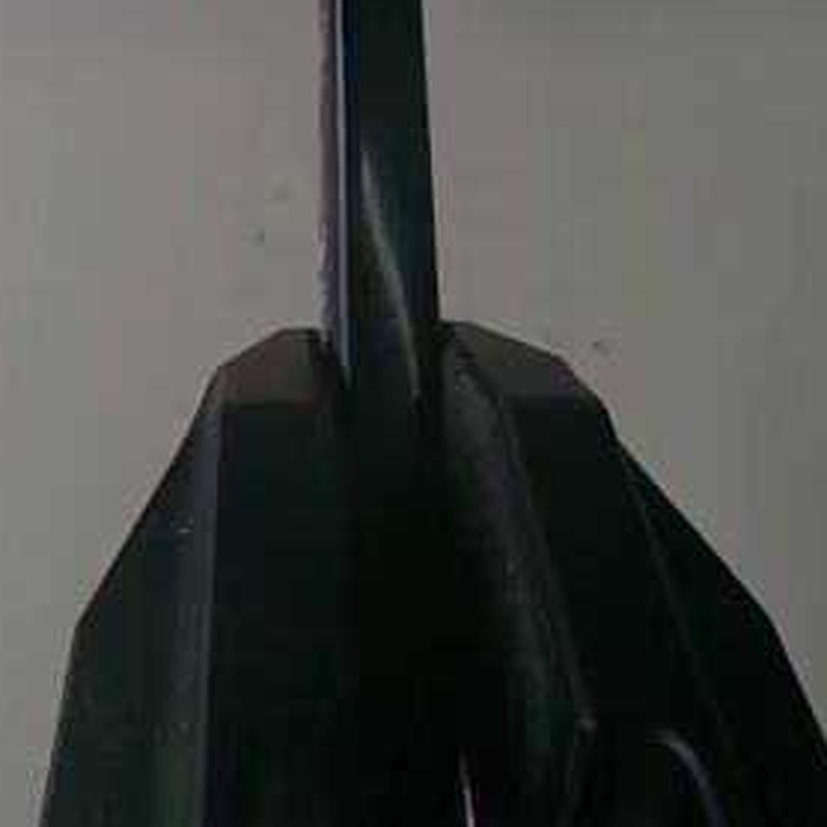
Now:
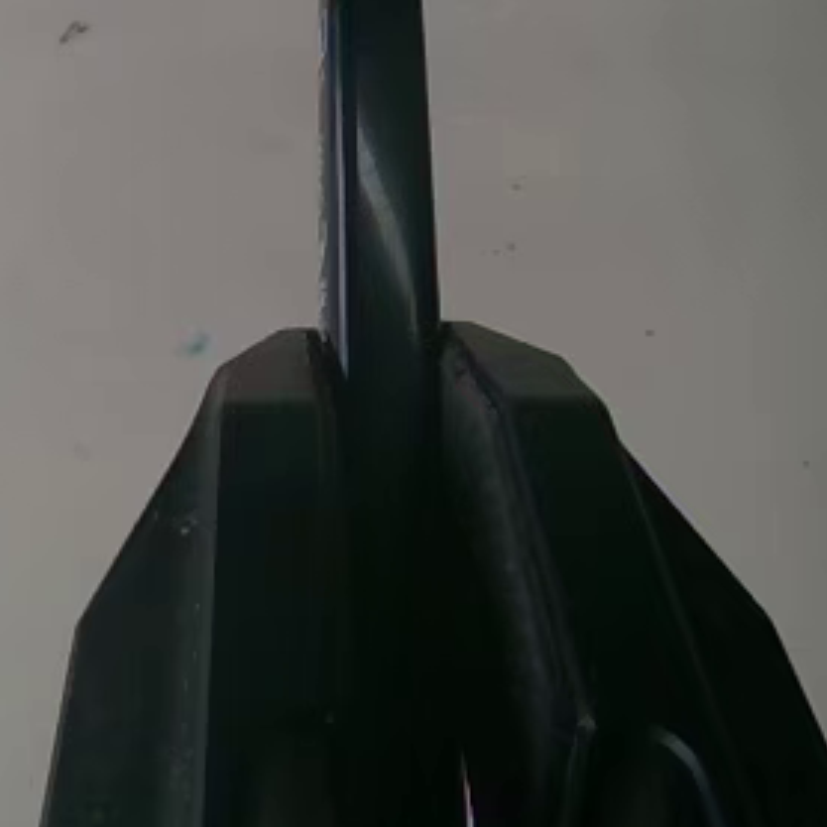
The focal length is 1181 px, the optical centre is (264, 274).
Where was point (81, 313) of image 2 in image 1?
[162, 166]
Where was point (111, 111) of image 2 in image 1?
out of view
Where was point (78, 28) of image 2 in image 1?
out of view
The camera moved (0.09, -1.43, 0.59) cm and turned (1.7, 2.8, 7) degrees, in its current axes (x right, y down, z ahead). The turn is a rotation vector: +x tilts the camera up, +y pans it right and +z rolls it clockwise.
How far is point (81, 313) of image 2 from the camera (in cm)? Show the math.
Same point in image 1: (162, 166)
Lens distortion: small
Corrected for the turn = (162, 166) rotated by (-1.7, -2.8, -7) degrees = (94, 217)
Parallax in y = 217 - 313 = -96 px
Pixels from centre = 217 - 274 = -57 px
Depth = (focal length * move down - pixels from centre * move ahead) / parallax = (1181 * (-1.43) - (-57) * 0.59) / (-96) = (-1688.83 - (-33.63)) / (-96) = -1655.2 / (-96) = 17.2 cm
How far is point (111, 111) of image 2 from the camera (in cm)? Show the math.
Same point in image 1: out of view, so can't triangulate
Depth ≈ 19.2 cm
